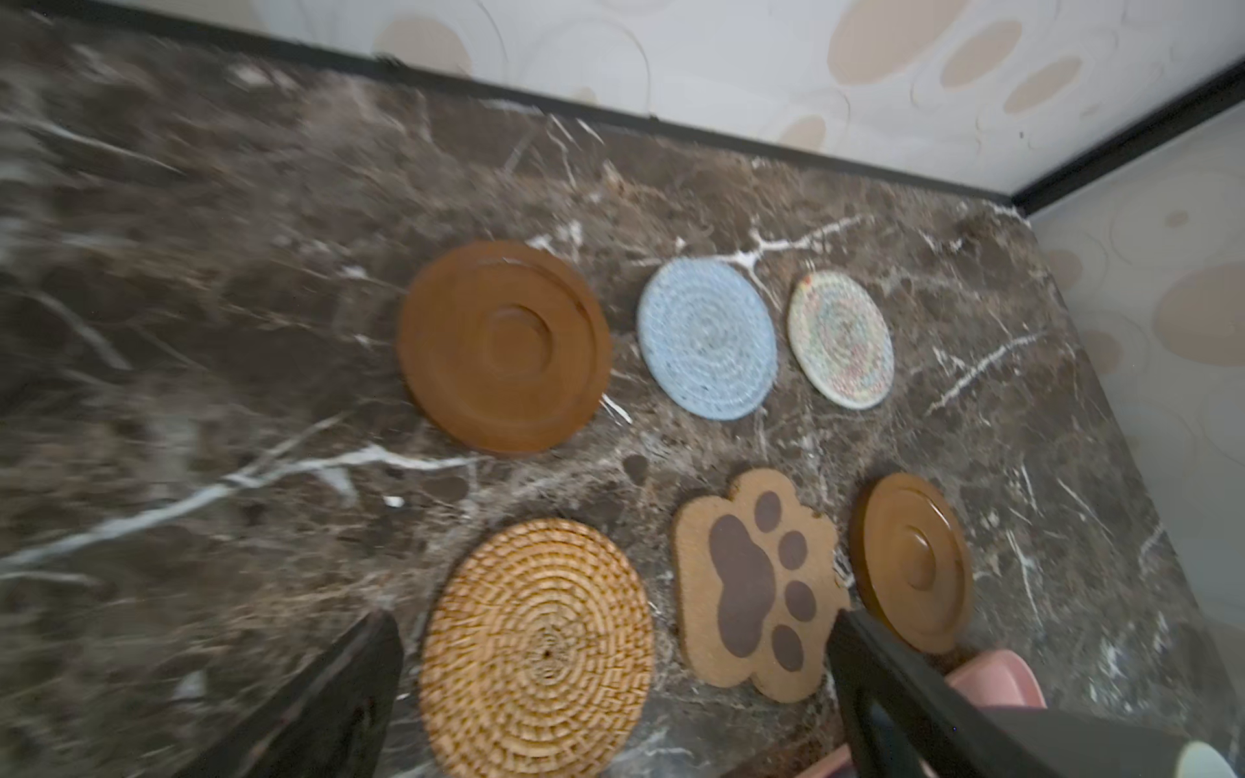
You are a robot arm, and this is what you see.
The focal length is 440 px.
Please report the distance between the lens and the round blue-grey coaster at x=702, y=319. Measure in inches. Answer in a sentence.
The z-distance from the camera to the round blue-grey coaster at x=702, y=319 is 11.3 inches.

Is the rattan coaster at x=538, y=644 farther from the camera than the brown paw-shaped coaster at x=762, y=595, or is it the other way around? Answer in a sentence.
Of the rattan coaster at x=538, y=644 and the brown paw-shaped coaster at x=762, y=595, the one farther from the camera is the brown paw-shaped coaster.

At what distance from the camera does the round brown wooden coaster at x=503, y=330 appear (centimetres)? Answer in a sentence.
Looking through the camera, the round brown wooden coaster at x=503, y=330 is about 23.2 centimetres away.

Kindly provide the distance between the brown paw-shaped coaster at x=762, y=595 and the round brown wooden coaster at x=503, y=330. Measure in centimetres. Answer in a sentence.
Between the brown paw-shaped coaster at x=762, y=595 and the round brown wooden coaster at x=503, y=330, the distance is 20.0 centimetres.

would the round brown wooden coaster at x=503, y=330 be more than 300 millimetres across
Nope.

